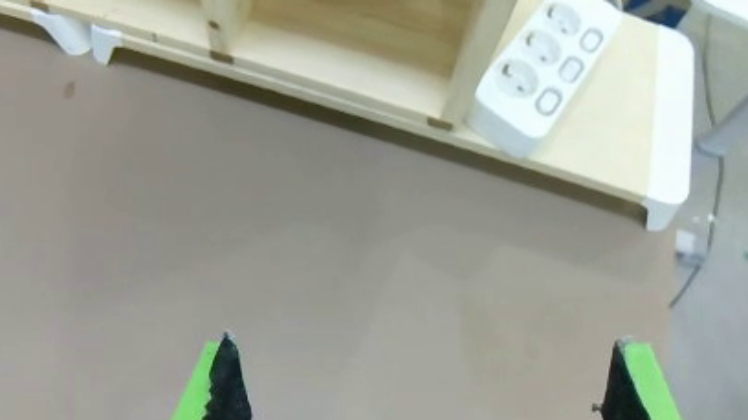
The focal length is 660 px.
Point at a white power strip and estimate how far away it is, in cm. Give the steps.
Location: (530, 85)
Endpoints: (514, 38), (580, 85)
Span in pixels = sqrt((580 - 514)**2 + (85 - 38)**2) = 81 px
Real span ~ 7.1 cm
Depth = focal length * real span / span in pixels = 660 * 7.1 / 81 = 57.9 cm
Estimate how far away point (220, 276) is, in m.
0.525
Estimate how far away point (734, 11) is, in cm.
75.9
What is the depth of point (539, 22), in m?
0.576
